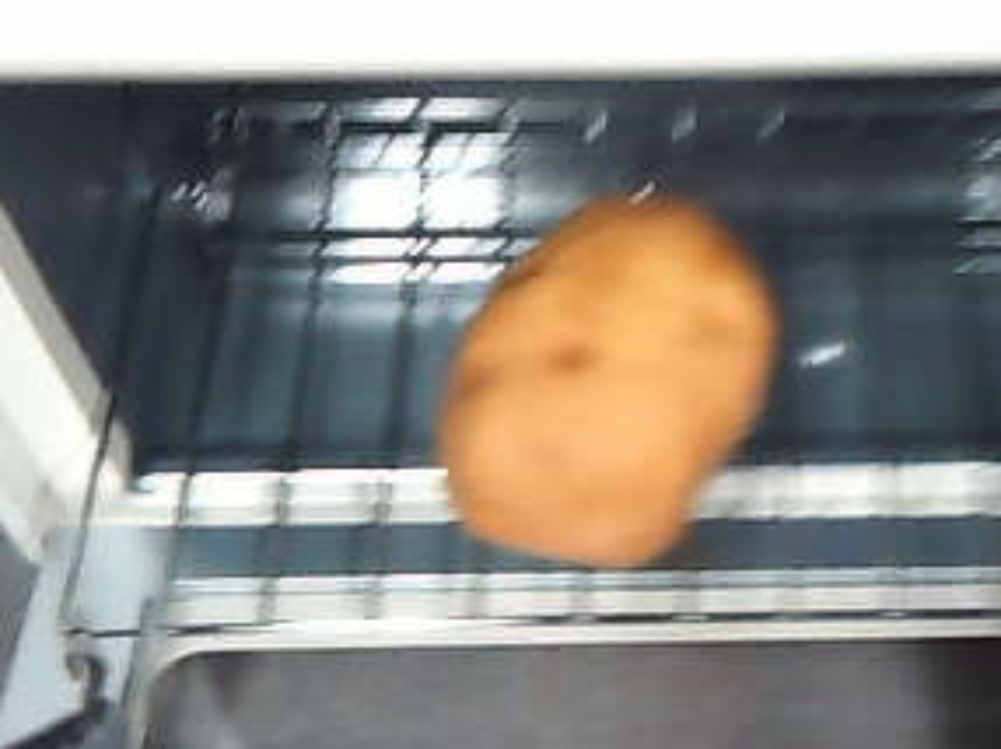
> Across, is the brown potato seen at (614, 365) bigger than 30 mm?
yes
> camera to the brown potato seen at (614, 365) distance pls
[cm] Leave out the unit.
31.5
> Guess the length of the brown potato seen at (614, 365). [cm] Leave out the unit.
8.4
